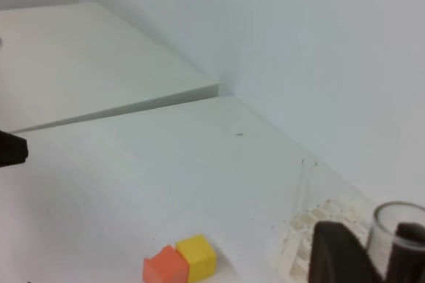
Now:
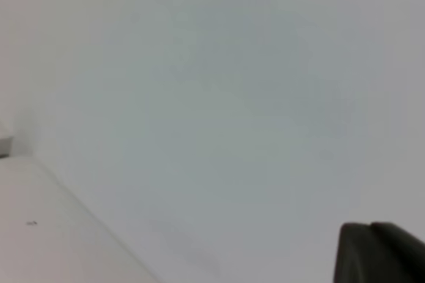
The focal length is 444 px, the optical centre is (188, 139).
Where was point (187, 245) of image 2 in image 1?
[348, 137]
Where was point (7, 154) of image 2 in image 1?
[216, 95]
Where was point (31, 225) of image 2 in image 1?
[239, 132]
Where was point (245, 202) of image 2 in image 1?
[388, 97]
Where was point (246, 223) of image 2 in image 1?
[390, 112]
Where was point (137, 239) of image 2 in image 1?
[312, 139]
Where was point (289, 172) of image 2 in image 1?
[418, 68]
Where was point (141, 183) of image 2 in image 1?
[311, 98]
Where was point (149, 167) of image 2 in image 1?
[317, 85]
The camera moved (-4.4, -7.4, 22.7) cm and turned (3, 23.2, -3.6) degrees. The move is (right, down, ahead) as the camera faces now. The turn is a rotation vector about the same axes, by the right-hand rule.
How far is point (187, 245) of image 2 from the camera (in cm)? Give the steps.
Match in image 1: (348, 137)
Lens distortion: small
Without the rotation = (348, 137) rotated by (-3, -23.2, 3.6) degrees = (161, 164)
Shift in y = 164 - 245 = -81 px
Pixels from centre = 164 - 139 = 25 px
Depth = (focal length * move down - pixels from centre * move ahead) / shift = (444 * (-7.4) - 25 * 22.7) / (-81) = (-3285.6 - 567.5) / (-81) = -3853.1 / (-81) = 47.6 cm
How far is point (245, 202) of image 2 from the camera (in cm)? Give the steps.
Match in image 1: (388, 97)
Lens distortion: small
Without the rotation = (388, 97) rotated by (-3, -23.2, 3.6) degrees = (197, 129)
Shift in y = 129 - 202 = -73 px
Pixels from centre = 129 - 139 = -10 px
Depth = (focal length * move down - pixels from centre * move ahead) / shift = (444 * (-7.4) - (-10) * 22.7) / (-73) = (-3285.6 - (-227)) / (-73) = -3058.6 / (-73) = 41.9 cm
